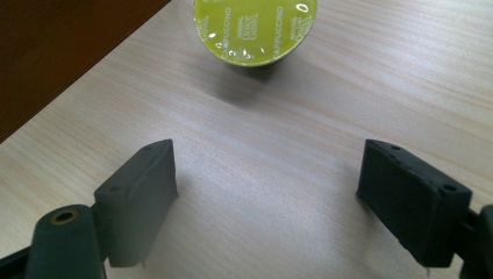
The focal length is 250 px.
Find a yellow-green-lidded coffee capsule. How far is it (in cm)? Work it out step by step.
Location: (250, 30)
Opposite edges: (198, 33), (307, 33)
Apparent size = 307 - 198 = 109 px
Physical size ≈ 4.5 cm
Depth = focal length * physical size / apparent size = 250 * 4.5 / 109 = 10.3 cm
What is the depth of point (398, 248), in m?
0.095
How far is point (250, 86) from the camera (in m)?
0.130
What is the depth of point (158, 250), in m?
0.095
